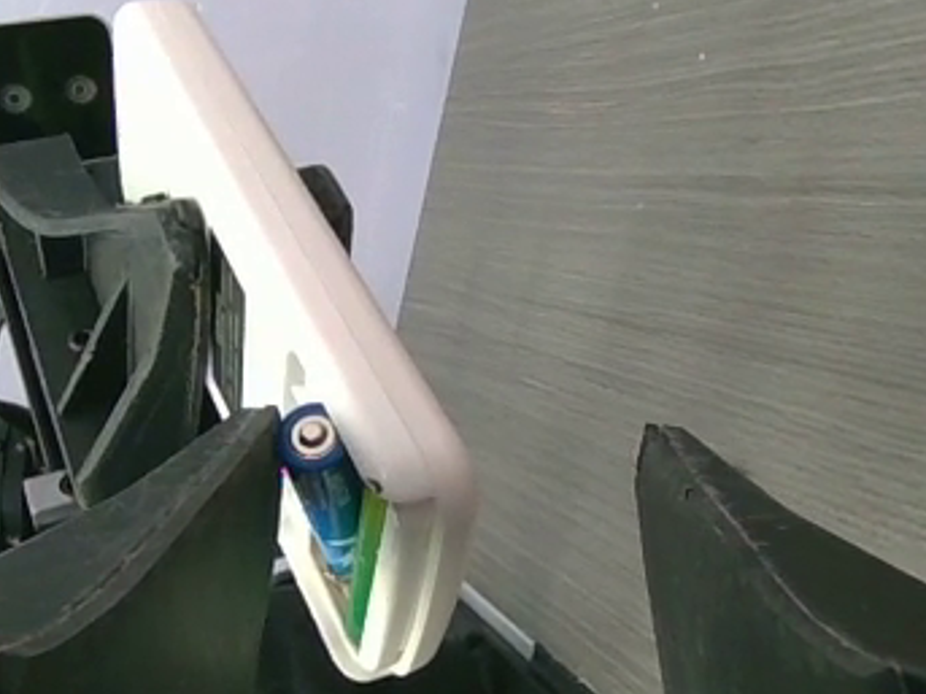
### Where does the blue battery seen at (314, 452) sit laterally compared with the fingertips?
left 1.9 cm

